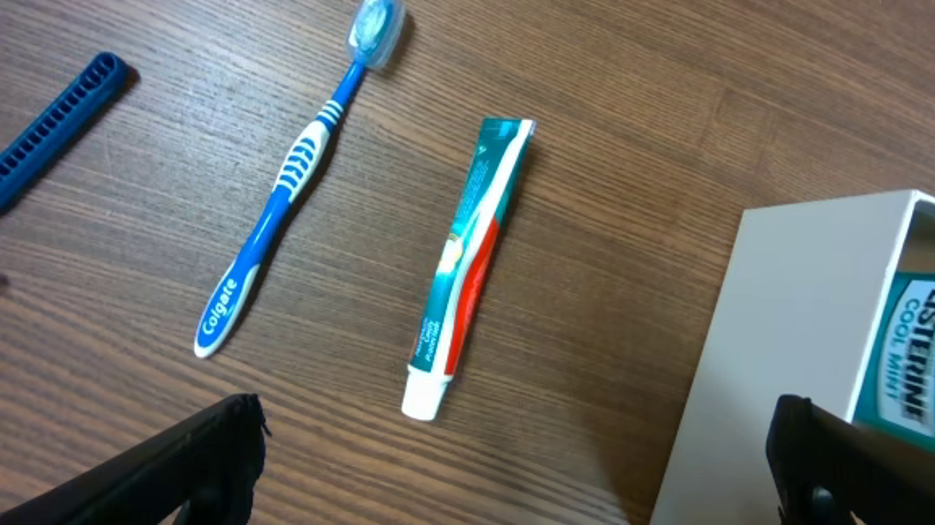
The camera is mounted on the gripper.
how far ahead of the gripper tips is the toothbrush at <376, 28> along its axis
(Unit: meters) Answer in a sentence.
The forward distance from the fingertips along the gripper's axis to the toothbrush at <376, 28> is 0.177 m.
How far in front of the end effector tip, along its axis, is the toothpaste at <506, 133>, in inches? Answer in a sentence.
The forward offset of the toothpaste at <506, 133> from the gripper's fingertips along the tool axis is 6.7 in.
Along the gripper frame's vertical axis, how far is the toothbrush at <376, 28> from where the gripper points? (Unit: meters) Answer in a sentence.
The up/down move of the end effector in its own frame that lines it up with the toothbrush at <376, 28> is 0.052 m up.
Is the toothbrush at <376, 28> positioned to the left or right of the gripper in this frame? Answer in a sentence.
With respect to the fingers, the toothbrush at <376, 28> is located on the left.
